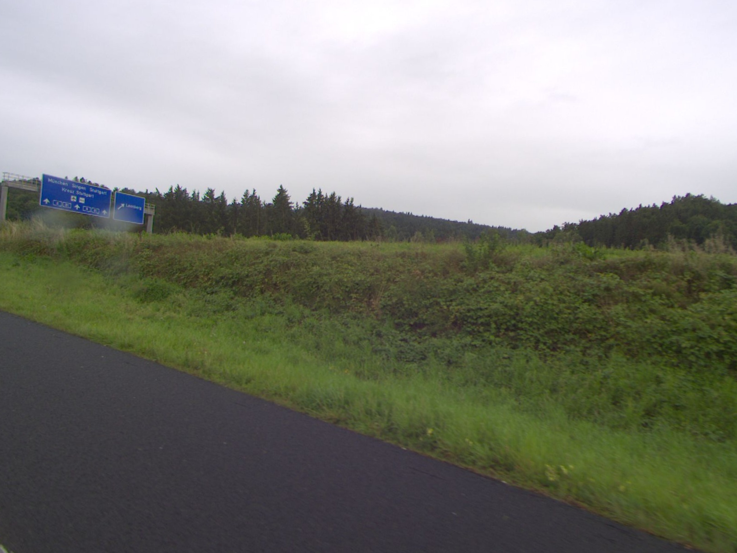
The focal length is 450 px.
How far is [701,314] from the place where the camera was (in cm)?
749

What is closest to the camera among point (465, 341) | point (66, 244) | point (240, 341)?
point (465, 341)

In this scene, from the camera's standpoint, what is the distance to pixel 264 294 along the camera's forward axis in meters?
12.7

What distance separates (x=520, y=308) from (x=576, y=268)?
194 centimetres

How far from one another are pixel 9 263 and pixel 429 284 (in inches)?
749

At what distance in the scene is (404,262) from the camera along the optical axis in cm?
1199

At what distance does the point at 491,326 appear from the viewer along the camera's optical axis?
896 cm

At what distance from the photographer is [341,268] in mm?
12003

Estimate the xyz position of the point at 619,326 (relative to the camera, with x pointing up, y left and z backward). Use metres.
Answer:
(-0.87, -4.50, -7.95)

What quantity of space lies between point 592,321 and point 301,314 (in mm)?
6490

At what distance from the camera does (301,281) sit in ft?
39.6

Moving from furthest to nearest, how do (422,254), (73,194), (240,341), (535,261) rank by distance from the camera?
(73,194) → (422,254) → (535,261) → (240,341)

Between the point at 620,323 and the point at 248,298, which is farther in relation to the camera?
the point at 248,298

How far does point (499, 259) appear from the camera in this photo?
36.3 ft

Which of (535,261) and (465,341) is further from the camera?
(535,261)

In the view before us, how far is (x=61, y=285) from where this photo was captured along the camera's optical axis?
15566mm

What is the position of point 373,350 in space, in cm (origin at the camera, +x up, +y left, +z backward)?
(-145, -11, -918)

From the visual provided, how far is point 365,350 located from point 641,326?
16.5 ft

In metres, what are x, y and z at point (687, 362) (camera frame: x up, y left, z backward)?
(-1.33, -5.10, -7.02)

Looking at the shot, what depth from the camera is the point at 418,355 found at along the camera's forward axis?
876cm

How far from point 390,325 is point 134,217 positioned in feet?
238

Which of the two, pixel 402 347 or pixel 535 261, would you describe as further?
pixel 535 261

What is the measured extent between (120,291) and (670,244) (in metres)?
15.0
